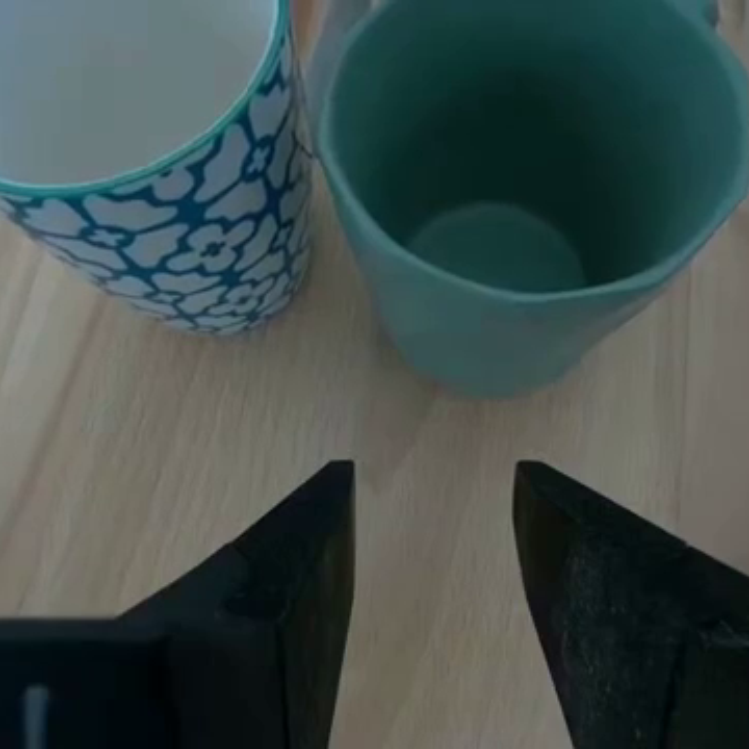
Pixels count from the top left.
First claim: the blue-and-white floral mug at pixel (100, 127) is nearer the camera than the teal mug at pixel (533, 188). Second claim: the teal mug at pixel (533, 188) is nearer the camera than the blue-and-white floral mug at pixel (100, 127). Which is false, the second claim or the first claim?
A: the second claim B: the first claim
-> A: the second claim
If this photo were flipped vertically, which side would the teal mug at pixel (533, 188) be on, left or right?
A: right B: left
-> A: right
If this photo were flipped vertically, top to bottom, would the teal mug at pixel (533, 188) be on the right or left side of the blue-and-white floral mug at pixel (100, 127)?
A: left B: right
-> B: right
A shout from the camera bounces off each object. Which of the blue-and-white floral mug at pixel (100, 127) or the teal mug at pixel (533, 188) sends its echo back quicker?
A: the blue-and-white floral mug B: the teal mug
-> A: the blue-and-white floral mug
